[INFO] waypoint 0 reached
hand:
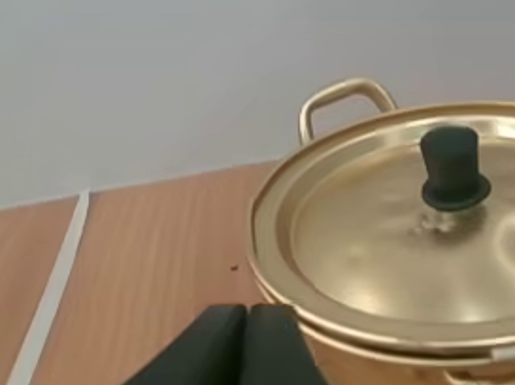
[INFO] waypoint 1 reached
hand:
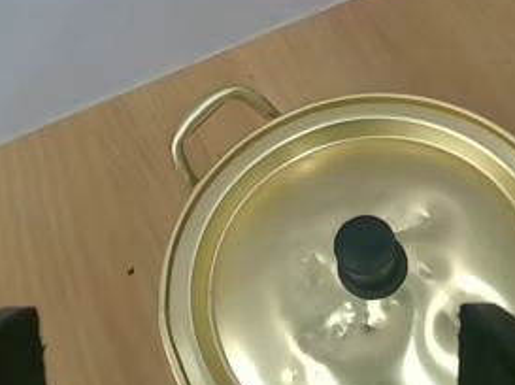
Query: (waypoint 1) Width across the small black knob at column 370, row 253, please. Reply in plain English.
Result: About 2.6cm, judging by the image.
